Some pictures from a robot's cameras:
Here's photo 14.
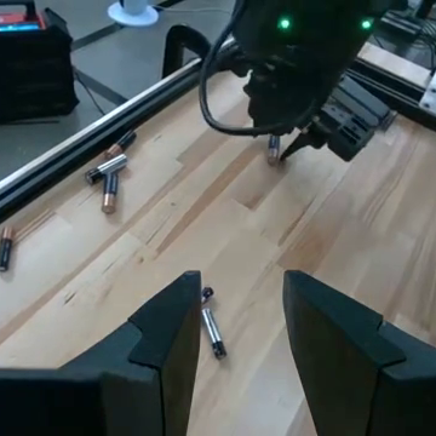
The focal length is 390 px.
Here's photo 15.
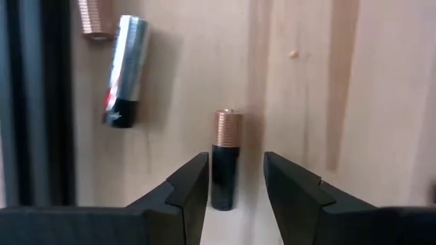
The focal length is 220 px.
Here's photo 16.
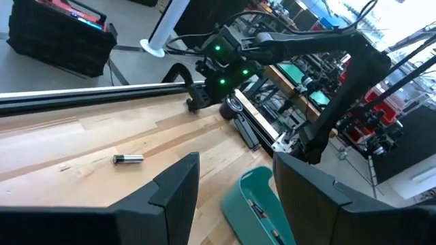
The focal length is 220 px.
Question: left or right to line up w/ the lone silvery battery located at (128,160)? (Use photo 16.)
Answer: I'd say left.

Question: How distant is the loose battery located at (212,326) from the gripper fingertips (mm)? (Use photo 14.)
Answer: That's about 248 millimeters.

